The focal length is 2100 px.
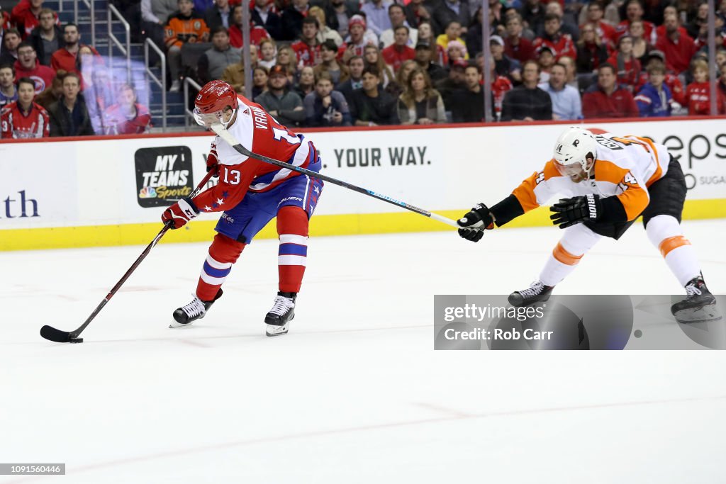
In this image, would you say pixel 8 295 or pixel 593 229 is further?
pixel 8 295

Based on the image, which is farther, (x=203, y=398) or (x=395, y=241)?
(x=395, y=241)

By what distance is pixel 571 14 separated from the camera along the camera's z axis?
65.7 ft

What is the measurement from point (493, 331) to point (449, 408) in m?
2.59

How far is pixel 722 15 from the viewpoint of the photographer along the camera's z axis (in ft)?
63.3

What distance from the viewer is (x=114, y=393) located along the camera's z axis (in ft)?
22.4

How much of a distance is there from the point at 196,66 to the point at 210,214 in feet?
4.10

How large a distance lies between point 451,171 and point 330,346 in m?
10.3

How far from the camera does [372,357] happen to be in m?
7.90

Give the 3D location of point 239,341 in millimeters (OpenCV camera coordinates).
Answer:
(-513, 414, 8750)

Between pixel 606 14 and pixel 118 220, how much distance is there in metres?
5.61

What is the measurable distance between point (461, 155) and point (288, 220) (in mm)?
9614

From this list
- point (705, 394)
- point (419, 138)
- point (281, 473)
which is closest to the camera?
point (281, 473)

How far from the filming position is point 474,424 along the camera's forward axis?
5.73m

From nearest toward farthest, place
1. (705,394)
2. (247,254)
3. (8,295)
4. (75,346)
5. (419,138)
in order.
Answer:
(705,394) < (75,346) < (8,295) < (247,254) < (419,138)

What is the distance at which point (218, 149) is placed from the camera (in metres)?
8.99

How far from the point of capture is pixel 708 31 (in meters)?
19.2

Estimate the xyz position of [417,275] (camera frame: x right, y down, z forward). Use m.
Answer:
(0.33, 0.20, 12.79)

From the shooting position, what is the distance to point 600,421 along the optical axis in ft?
18.9

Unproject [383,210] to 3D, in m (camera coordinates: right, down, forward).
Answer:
(0.18, -0.27, 18.28)

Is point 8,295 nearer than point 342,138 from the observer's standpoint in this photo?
Yes

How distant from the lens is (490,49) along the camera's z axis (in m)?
18.3

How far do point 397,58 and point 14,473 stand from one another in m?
13.2
